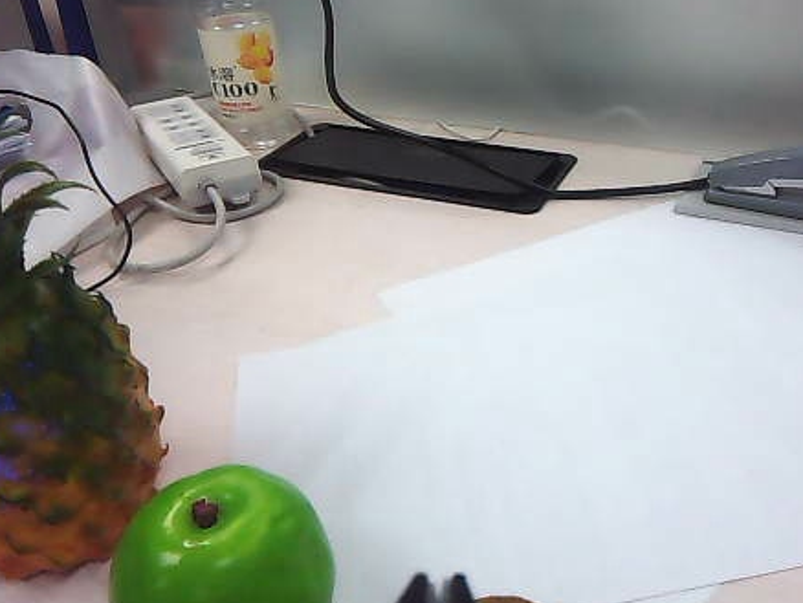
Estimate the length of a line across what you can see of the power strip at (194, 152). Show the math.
True size ≈ 6.3 cm
Edge pixels: (162, 175), (225, 130)
Size in pixels = √((225 - 162)² + (175 - 130)²) = 77 px
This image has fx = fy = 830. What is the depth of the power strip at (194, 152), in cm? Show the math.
Distance from the camera = focal length · true size / size in pixels = 830 · 6.3 / 77 = 67.9 cm
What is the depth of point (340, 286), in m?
0.550
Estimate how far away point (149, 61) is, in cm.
88.1
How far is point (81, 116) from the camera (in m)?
0.654
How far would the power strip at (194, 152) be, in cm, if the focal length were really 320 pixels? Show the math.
Distance from the camera = focal length · true size / size in pixels = 320 · 6.3 / 77 = 26.2 cm
